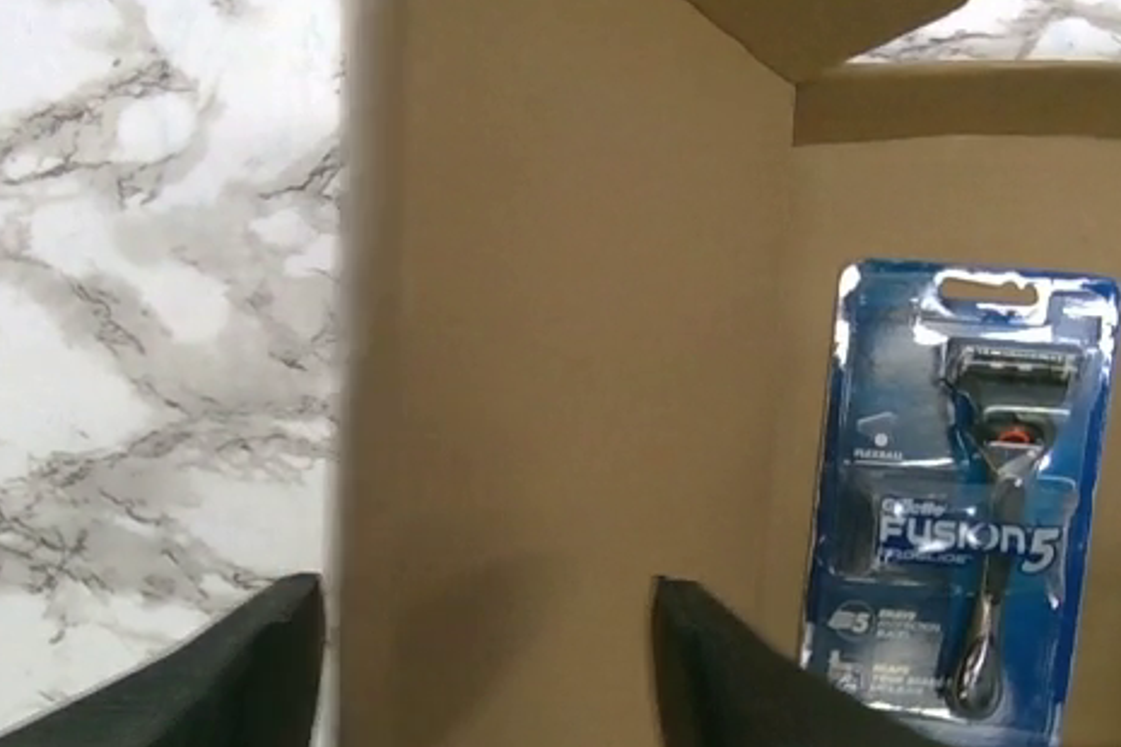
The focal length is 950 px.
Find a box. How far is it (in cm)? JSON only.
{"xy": [623, 162], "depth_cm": 21.9}
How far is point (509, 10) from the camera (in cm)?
17.5
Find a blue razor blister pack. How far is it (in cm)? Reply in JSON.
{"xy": [970, 379], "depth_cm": 36.2}
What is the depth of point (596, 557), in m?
0.23
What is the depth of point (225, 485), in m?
0.40
